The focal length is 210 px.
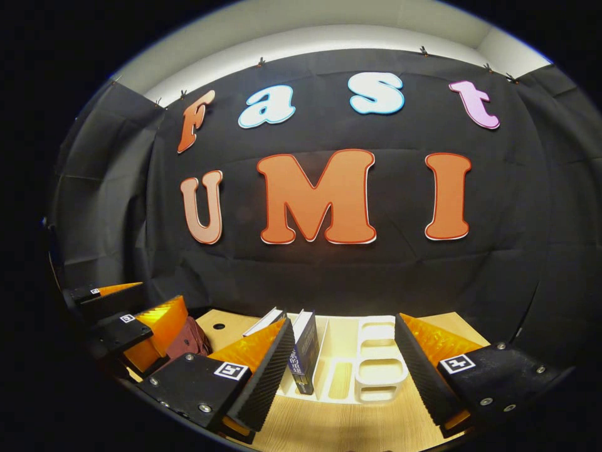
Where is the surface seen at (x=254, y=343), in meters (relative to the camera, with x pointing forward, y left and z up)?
(0.106, 0.033, -0.082)

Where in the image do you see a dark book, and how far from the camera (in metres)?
(305, 352), 0.340 metres

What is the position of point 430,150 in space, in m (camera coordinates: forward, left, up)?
(0.459, -0.361, 0.254)

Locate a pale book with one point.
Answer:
(266,321)

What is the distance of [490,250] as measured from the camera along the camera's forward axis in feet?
1.453

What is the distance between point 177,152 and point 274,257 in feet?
2.430

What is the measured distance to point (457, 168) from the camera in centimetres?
43.6

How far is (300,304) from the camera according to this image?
69.3 centimetres

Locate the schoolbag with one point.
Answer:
(188, 342)

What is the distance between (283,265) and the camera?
2.189ft

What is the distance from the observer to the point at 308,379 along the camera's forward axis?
323 mm

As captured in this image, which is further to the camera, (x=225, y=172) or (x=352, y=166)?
(x=225, y=172)

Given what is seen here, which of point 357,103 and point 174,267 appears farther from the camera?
point 174,267

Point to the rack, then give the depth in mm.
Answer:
[377, 373], 258 mm

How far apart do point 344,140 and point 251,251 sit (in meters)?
0.507

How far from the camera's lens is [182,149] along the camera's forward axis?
78.0 centimetres

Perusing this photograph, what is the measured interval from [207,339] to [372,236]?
0.727 metres

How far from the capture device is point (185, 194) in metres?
0.763

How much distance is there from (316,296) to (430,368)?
638 millimetres

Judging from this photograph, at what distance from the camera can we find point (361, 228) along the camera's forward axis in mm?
549
